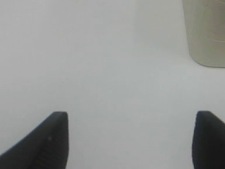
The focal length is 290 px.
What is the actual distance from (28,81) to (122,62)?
145mm

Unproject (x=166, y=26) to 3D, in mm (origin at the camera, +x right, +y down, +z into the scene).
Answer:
(94, -102, 503)

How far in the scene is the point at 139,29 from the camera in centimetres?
50.1

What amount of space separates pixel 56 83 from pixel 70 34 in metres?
0.10

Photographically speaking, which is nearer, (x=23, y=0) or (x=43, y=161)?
(x=43, y=161)

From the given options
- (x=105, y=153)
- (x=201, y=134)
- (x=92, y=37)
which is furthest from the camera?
(x=92, y=37)

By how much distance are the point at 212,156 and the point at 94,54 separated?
15.21 inches

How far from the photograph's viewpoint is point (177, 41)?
48.3 cm

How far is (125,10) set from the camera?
52.7cm

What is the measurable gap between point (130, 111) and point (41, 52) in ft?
0.58

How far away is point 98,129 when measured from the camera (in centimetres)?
40.1

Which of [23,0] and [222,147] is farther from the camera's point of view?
[23,0]

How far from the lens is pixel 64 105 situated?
1.393ft

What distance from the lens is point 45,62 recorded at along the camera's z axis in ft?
1.54

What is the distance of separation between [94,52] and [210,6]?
7.89 inches

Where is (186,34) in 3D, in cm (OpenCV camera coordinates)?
(12.5, -8.3, 48.2)

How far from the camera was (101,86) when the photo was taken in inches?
17.31

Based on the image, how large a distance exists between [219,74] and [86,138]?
220mm

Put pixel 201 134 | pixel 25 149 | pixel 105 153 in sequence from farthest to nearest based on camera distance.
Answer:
pixel 105 153
pixel 201 134
pixel 25 149

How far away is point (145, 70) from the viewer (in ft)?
1.48

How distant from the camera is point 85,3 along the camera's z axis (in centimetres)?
54.1

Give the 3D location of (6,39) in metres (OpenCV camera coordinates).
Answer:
(-0.176, -0.075, 0.497)
